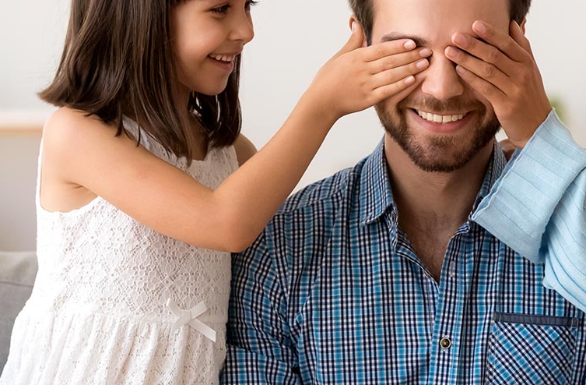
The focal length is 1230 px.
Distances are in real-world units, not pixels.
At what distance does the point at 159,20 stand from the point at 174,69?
8cm

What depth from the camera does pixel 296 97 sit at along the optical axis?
4984 mm

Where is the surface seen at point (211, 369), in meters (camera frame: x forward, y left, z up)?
(1.61, 0.10, -0.23)

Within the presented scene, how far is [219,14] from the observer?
1.70m

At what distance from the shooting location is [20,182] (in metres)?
5.18

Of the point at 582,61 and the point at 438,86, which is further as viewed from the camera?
the point at 582,61

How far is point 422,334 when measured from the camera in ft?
5.29

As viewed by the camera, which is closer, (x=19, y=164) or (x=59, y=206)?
(x=59, y=206)

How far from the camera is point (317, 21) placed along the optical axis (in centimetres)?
499

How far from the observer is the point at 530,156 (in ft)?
4.88

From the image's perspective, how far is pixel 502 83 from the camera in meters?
1.47

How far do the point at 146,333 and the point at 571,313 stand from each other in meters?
0.55

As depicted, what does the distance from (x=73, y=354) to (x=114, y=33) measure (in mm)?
422

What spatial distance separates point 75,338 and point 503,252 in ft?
1.85

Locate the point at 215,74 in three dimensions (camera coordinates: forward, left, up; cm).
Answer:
(171, 10, 16)

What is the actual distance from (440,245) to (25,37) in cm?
372

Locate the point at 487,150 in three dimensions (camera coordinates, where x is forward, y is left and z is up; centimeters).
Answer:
(167, -27, 6)

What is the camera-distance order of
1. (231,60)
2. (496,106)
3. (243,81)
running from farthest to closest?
(243,81), (231,60), (496,106)

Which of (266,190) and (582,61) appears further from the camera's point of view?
(582,61)

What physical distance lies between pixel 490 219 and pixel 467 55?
0.20m

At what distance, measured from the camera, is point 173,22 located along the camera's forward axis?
65.8 inches

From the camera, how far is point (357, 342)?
63.7 inches

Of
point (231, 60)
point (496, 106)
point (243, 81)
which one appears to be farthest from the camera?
point (243, 81)
